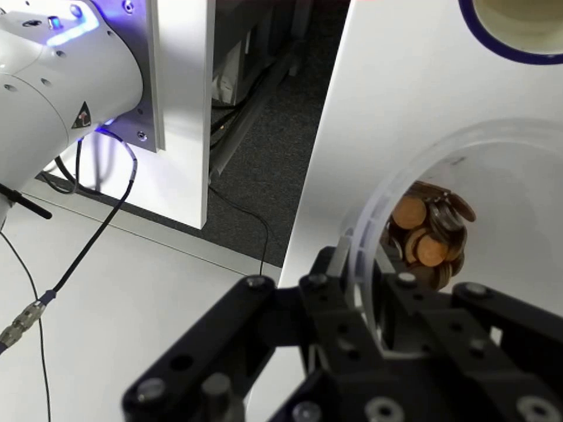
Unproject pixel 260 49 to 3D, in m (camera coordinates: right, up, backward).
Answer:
(-0.062, 0.478, -1.186)

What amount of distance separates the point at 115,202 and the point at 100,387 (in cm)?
99.3

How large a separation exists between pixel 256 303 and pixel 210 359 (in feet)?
0.090

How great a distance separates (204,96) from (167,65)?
64 millimetres

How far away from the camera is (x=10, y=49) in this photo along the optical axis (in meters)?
0.481

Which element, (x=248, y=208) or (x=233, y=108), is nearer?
(x=233, y=108)

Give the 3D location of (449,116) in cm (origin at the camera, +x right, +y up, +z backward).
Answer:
(13.4, 7.5, -32.4)

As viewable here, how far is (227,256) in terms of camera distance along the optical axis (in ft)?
7.215

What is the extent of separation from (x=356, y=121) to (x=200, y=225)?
49.7 centimetres

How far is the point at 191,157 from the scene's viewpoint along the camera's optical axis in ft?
2.179

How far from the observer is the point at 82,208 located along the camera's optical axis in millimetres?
2168

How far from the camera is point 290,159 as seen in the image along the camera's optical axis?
1629 mm

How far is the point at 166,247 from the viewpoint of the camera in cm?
214.4

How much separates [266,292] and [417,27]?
246mm

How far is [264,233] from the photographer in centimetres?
202.0

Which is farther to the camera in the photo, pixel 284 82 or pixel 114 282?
pixel 114 282

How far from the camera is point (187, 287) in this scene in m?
2.017

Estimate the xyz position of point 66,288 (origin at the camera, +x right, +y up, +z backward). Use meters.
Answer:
(-0.999, -0.358, -1.849)

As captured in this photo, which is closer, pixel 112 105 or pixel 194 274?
pixel 112 105

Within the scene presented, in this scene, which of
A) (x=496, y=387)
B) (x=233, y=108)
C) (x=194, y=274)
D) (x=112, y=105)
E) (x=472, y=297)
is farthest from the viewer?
(x=194, y=274)

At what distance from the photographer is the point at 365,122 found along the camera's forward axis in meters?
0.350

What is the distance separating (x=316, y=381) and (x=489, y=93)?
11.42 inches

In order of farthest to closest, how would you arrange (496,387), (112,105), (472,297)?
1. (112,105)
2. (472,297)
3. (496,387)
